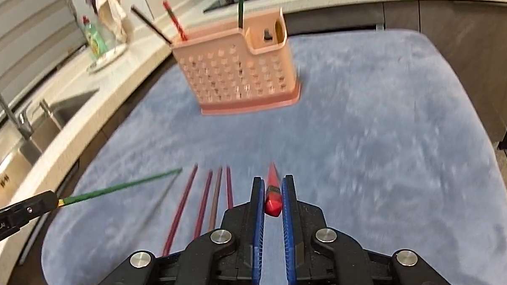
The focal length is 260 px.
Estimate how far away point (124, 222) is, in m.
0.320
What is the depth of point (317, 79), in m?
0.468
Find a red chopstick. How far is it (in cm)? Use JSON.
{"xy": [166, 4], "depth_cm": 41.2}
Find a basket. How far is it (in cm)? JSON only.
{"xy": [236, 70], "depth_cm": 40.1}
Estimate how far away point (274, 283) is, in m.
0.223
